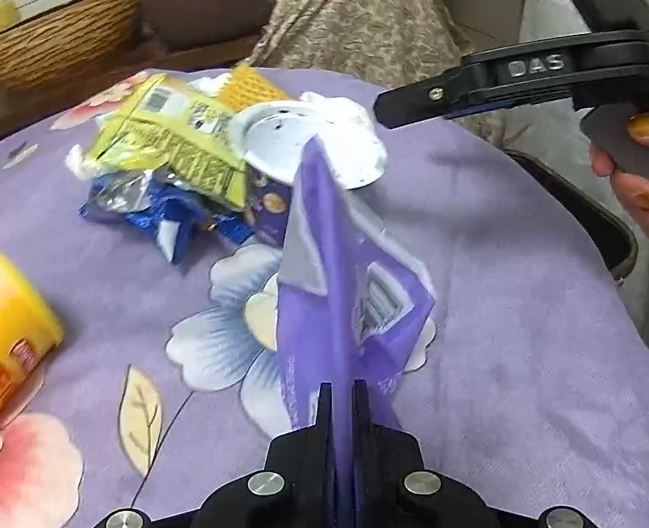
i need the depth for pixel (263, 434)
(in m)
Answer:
0.191 meters
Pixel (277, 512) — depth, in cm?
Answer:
7.2 centimeters
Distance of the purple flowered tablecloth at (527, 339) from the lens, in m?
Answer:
0.218 meters
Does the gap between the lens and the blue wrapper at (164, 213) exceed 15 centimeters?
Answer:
Yes
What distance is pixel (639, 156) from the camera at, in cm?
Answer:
17.1 centimeters
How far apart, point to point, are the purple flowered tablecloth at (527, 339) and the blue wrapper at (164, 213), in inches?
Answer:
8.3 inches
